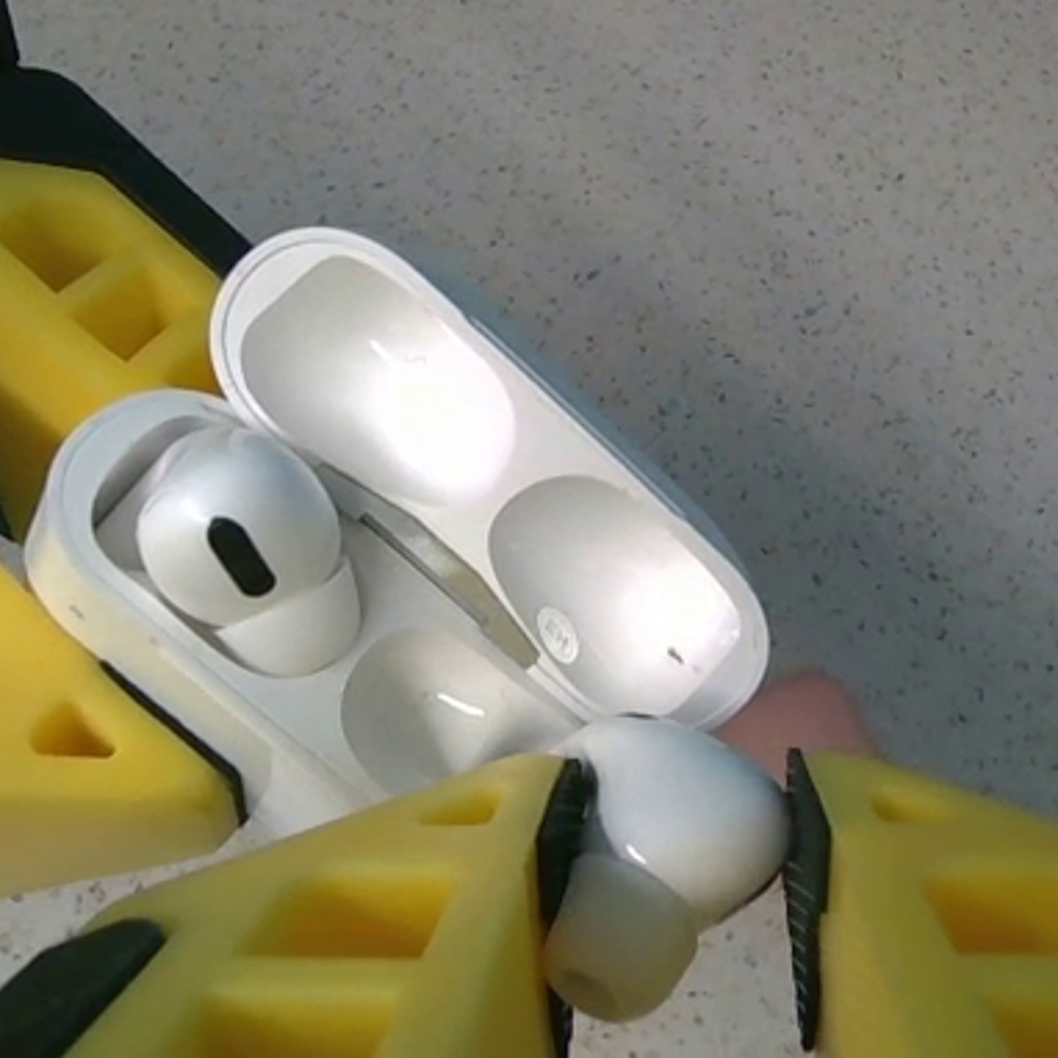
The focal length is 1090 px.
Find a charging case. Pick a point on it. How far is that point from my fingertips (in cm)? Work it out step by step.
Where the fingertips would meet: at (679, 807), depth: about 9.3 cm
Charging case: at (513, 505), depth: about 9.6 cm
Forward = object depth - fingertip depth = 9.6 - 9.3 = 0.3 cm
Right of the fingertips: about -1.5 cm
Down from the fingertips: about -2.6 cm
Total distance = sqrt(forward^2 + right^2 + down^2) = sqrt(0.3^2 + (-1.5)^2 + (-2.6)^2) = 3.0 cm
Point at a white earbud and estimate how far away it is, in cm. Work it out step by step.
Location: (688, 823)
Opposite edges: (662, 1000), (674, 723)
Size in pixels = sqrt((674 - 662)^2 + (1000 - 723)^2) = 277 px
Physical size: about 2.1 cm
Depth = focal length * physical size / size in pixels = 1090 * 2.1 / 277 = 8.3 cm
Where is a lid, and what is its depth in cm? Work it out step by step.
Location: (342, 350)
Opposite edges: (245, 260), (738, 706)
Size in pixels = sqrt((738 - 245)^2 + (706 - 260)^2) = 665 px
Physical size: about 5.9 cm
Depth = focal length * physical size / size in pixels = 1090 * 5.9 / 665 = 9.7 cm
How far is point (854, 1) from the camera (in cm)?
51.6
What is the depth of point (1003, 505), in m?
0.387
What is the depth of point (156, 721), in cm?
9.4
